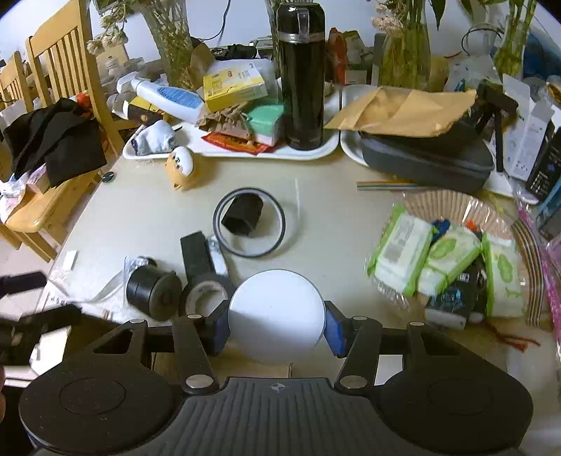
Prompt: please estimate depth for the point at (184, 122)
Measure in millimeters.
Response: 496 millimeters

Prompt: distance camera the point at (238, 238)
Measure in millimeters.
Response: 336 millimeters

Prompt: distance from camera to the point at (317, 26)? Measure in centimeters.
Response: 23.2 centimeters

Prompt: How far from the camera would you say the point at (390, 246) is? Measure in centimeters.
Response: 26.7 centimeters

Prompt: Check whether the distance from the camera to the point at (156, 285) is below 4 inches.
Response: no

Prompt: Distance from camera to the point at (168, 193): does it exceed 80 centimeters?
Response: no

